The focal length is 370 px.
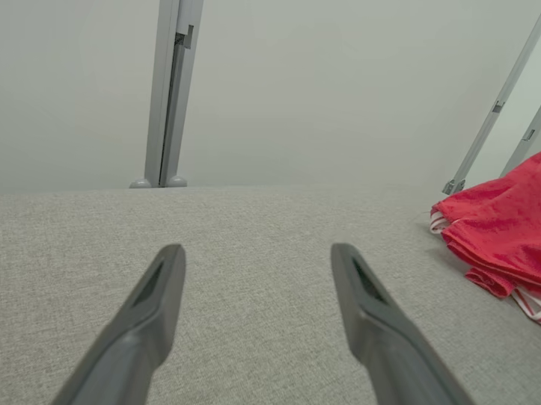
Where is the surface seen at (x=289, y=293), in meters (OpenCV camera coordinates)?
(0.013, 0.063, 0.252)

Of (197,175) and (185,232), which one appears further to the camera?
(197,175)

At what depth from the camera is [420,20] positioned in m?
0.83

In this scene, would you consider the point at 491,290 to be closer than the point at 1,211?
No

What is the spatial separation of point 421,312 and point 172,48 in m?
0.52

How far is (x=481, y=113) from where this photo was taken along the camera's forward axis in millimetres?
1122

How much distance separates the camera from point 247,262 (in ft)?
0.90

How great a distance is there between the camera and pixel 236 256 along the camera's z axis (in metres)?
0.28

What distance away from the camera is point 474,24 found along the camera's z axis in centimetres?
91.8

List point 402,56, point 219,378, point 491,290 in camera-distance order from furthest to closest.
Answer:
point 402,56, point 491,290, point 219,378

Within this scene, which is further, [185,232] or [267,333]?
[185,232]

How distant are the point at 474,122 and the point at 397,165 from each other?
31.6 cm

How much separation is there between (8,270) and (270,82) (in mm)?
583

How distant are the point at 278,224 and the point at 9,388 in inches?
9.40

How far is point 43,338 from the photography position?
0.17 m

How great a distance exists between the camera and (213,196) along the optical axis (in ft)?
1.27

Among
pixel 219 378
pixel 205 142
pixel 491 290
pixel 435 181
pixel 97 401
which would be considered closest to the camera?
pixel 97 401

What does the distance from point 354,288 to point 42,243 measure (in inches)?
9.33

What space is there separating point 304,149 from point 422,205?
0.36m

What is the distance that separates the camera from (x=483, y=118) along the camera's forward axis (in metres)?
1.14

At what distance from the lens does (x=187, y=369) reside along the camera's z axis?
17.8cm

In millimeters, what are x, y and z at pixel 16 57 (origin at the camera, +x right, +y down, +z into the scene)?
(-326, -186, 470)

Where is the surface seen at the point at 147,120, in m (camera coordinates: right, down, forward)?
(-0.202, -0.134, 0.609)
